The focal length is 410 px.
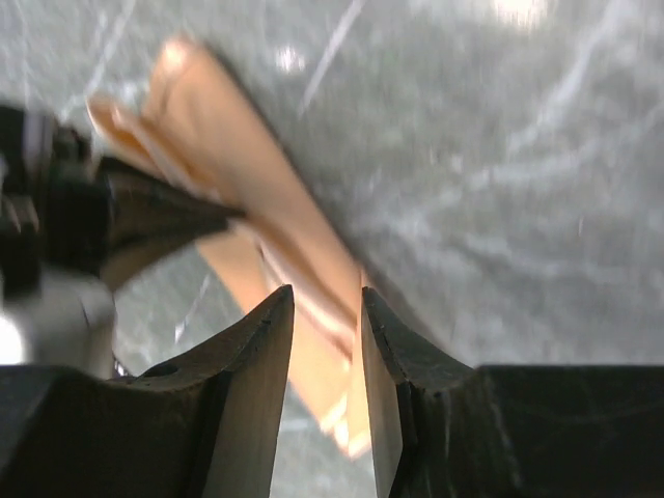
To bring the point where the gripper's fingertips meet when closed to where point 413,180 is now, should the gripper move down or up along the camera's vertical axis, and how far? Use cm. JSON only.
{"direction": "up", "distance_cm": 5.0}

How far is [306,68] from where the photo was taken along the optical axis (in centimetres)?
19.8

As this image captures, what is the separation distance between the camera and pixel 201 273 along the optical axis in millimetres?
292

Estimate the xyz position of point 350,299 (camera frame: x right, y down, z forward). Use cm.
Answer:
(0.5, 2.8, 21.8)

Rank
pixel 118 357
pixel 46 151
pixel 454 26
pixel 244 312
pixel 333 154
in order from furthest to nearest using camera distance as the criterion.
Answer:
pixel 118 357
pixel 244 312
pixel 333 154
pixel 454 26
pixel 46 151

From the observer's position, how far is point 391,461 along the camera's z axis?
7.0 cm

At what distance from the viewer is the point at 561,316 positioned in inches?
7.11

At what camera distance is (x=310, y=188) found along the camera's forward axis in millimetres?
221

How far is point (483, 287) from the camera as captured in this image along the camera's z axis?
193mm

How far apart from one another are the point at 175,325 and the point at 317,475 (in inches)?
6.41

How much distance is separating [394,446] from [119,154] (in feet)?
0.708

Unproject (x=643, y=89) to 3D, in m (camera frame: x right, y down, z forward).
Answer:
(0.106, -0.055, 0.140)

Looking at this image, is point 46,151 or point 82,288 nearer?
point 82,288

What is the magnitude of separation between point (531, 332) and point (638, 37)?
12.3cm

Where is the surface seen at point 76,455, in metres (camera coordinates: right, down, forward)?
(-0.024, 0.019, 0.037)

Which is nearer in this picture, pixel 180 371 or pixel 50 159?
pixel 180 371

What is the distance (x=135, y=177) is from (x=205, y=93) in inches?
2.28

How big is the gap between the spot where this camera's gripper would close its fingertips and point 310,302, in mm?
75

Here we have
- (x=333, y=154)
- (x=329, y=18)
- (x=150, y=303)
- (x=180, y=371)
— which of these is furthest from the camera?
(x=150, y=303)

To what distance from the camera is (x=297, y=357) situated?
0.239m

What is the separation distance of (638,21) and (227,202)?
7.88 inches

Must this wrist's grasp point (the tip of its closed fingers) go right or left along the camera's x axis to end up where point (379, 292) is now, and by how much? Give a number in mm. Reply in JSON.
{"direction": "right", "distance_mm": 27}

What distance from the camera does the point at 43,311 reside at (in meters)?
0.083

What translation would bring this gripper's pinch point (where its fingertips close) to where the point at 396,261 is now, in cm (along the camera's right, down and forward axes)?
(3.5, -1.1, 6.2)

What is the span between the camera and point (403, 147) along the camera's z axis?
7.43 inches

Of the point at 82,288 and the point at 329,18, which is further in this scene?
the point at 329,18

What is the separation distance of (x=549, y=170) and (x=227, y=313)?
0.225m
